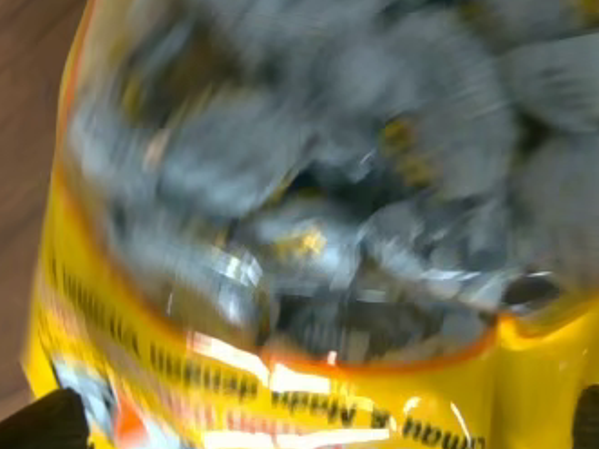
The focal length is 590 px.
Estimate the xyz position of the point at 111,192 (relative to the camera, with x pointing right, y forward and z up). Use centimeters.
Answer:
(-3.1, 9.9, 0.5)

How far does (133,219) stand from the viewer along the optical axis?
9.9 centimetres

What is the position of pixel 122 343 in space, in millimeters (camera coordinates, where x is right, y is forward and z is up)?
(-31, 105, -21)

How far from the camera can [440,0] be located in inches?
3.18

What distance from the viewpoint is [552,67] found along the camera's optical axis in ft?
0.26

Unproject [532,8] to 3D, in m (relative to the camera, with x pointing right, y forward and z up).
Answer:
(0.032, 0.079, 0.030)

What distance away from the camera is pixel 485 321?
8.8cm

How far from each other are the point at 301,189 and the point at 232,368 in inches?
1.29

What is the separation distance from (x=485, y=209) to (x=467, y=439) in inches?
1.43

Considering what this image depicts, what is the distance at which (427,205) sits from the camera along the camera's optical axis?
0.09m

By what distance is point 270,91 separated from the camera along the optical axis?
8.7cm

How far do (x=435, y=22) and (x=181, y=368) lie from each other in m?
0.07

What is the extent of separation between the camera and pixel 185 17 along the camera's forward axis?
0.298 feet

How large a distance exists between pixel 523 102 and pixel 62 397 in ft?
0.27

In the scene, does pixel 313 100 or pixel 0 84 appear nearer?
pixel 313 100

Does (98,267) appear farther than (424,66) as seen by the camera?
Yes

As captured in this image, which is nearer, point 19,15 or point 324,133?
point 324,133

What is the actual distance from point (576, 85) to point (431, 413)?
0.175ft

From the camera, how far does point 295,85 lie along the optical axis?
0.09 m

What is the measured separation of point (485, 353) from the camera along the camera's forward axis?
0.09 meters
